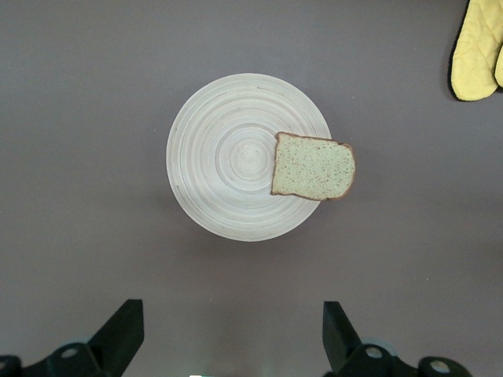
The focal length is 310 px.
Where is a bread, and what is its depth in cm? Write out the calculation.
Location: (315, 168)
Opposite edges: (275, 163), (354, 174)
Span in the image = √((354 - 275)² + (174 - 163)²) = 80 px
True span ≈ 13.8 cm
Distance = focal length × true span / span in the image = 310 × 13.8 / 80 = 53.5 cm
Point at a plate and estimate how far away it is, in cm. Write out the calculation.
Location: (221, 148)
Opposite edges: (231, 238), (260, 75)
Span in the image = √((260 - 231)² + (238 - 75)²) = 166 px
True span ≈ 29.6 cm
Distance = focal length × true span / span in the image = 310 × 29.6 / 166 = 55.3 cm
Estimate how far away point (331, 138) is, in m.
0.537
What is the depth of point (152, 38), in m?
0.530
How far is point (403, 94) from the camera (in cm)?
56.1
